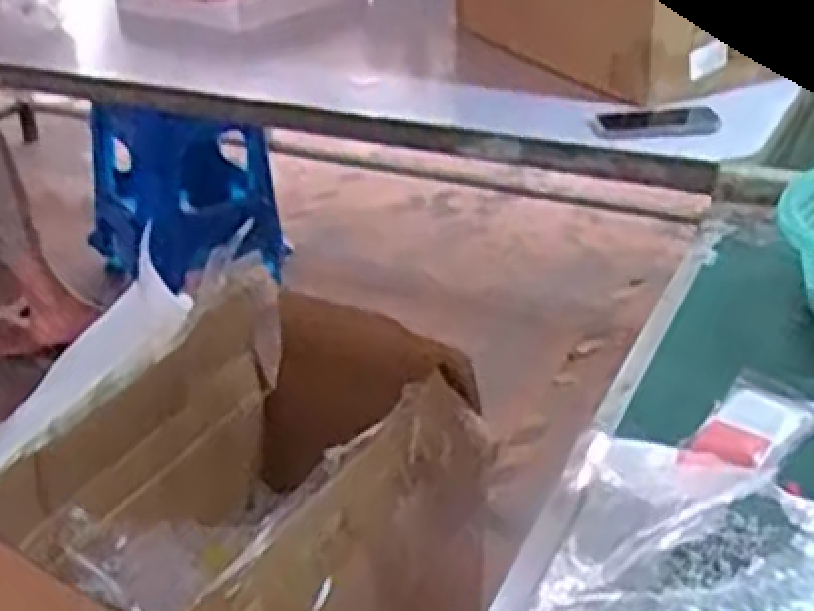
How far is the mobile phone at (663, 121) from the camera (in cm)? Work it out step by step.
Edge pixels: (591, 127), (720, 119)
Physical span parallel to the image plane ≈ 16.7 cm
Apparent span = √((720 - 591)² + (127 - 119)²) = 129 px
Focal length ≈ 1140 px
Depth = focal length · physical span / apparent span = 1140 · 16.7 / 129 = 147.6 cm
